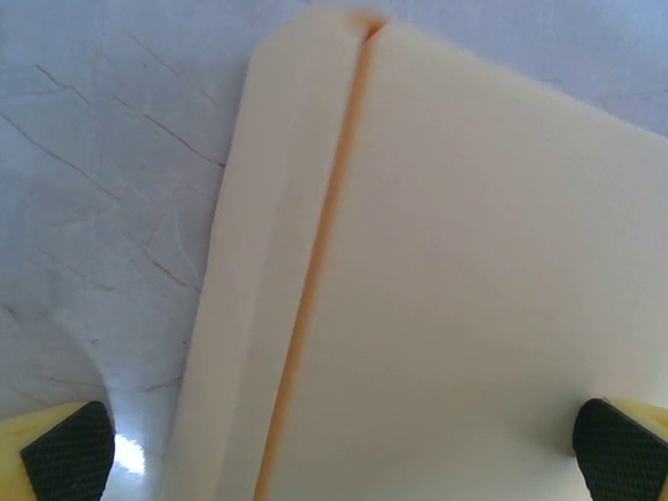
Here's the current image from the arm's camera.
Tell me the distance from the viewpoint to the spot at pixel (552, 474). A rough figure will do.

~9 cm.

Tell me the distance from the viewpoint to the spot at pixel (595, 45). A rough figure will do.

~12 cm.

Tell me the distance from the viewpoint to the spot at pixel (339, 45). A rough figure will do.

~6 cm.

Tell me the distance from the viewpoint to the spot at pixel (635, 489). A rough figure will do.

~8 cm.

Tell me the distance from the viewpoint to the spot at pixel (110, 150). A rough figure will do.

~8 cm.

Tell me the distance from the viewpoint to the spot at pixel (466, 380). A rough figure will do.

~8 cm.

